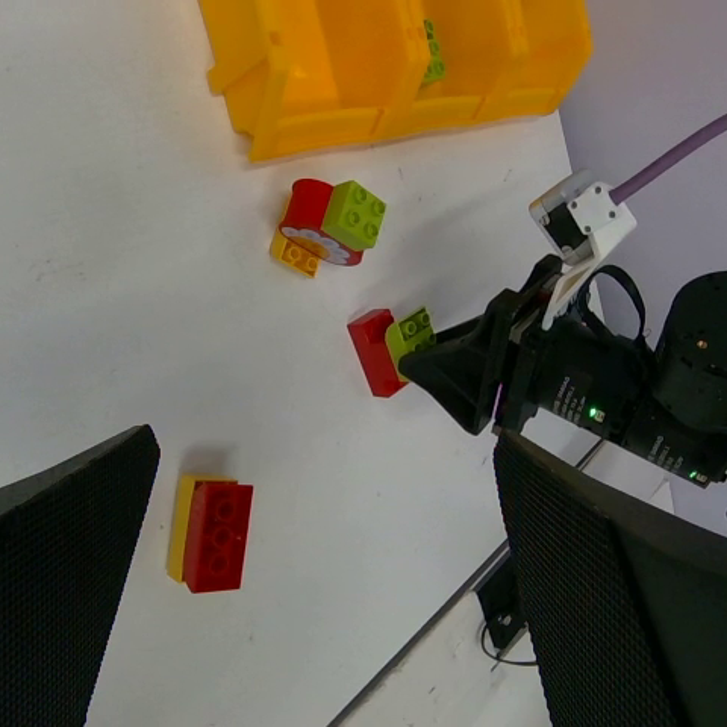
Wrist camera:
From the camera's view, which side of the lime green brick at (356,212) faces away from the small red plastic brick at (215,549), right or left, so a sideways reach there won't hit the small red plastic brick at (215,549)?
=> Right.
From the camera's view, does the small red plastic brick at (215,549) add to the count of things on the gripper's right side?
=> No.
